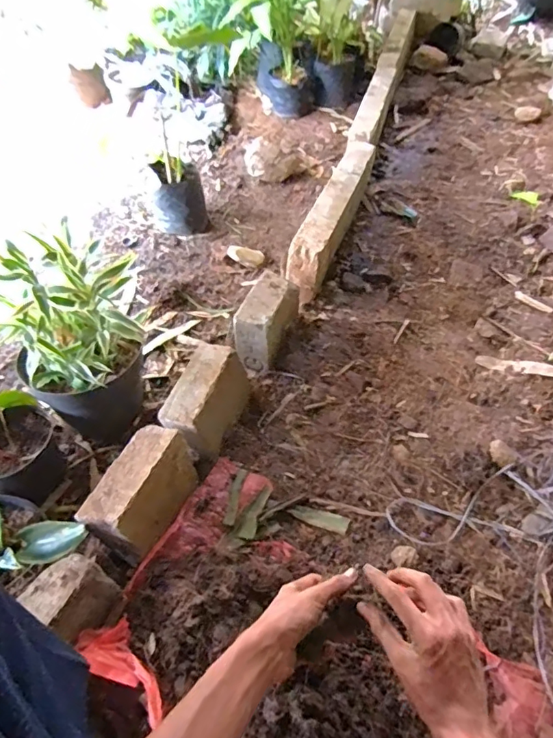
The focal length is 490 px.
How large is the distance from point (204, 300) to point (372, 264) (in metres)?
0.437

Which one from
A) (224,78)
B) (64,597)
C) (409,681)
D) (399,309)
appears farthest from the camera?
(224,78)

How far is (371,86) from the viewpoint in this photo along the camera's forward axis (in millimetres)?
1611

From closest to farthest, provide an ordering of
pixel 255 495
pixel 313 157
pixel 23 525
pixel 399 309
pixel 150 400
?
pixel 23 525, pixel 255 495, pixel 150 400, pixel 399 309, pixel 313 157

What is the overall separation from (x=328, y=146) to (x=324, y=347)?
99.1 centimetres

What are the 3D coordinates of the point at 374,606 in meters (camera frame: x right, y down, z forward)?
(0.098, 0.240, 0.494)

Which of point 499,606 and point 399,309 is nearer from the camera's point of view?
point 499,606

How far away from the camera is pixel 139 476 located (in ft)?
2.359

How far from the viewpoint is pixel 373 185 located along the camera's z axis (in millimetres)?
1476

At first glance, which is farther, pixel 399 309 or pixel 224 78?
pixel 224 78

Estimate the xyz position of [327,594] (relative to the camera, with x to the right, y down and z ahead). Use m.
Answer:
(0.053, 0.235, 0.510)

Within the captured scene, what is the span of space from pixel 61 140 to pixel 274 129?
836mm

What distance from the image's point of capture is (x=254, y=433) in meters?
0.916

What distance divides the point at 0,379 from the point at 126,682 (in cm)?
69.8

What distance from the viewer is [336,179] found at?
1.255 m

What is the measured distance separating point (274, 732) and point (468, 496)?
1.528 feet

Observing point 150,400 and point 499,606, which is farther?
point 150,400

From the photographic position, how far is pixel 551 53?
75.74 inches

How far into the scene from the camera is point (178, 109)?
5.643 feet

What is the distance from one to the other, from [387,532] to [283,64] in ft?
5.526

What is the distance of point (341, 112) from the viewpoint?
5.994 ft

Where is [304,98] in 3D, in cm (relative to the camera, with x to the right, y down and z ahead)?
(11.0, -107.4, 194.0)

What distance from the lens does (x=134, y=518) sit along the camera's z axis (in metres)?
0.706
